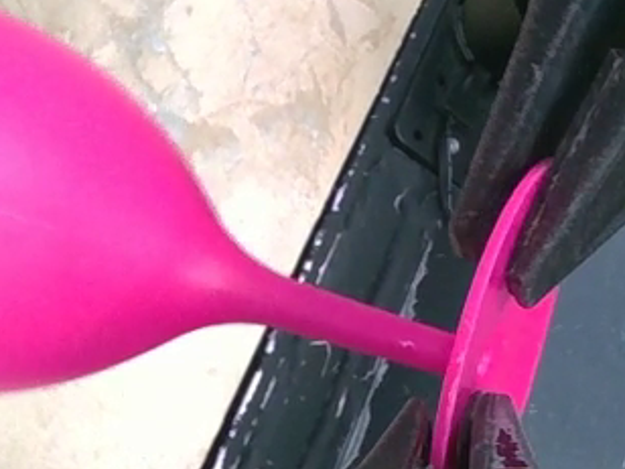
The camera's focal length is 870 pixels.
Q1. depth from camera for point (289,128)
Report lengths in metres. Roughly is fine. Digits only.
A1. 0.48

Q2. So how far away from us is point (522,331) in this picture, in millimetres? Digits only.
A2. 151

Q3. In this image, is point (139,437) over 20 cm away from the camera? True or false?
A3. true

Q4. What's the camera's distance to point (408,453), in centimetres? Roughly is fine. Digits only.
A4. 11

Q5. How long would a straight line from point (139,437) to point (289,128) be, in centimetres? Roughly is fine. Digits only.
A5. 17

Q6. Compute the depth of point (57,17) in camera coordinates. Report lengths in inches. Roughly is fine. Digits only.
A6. 17

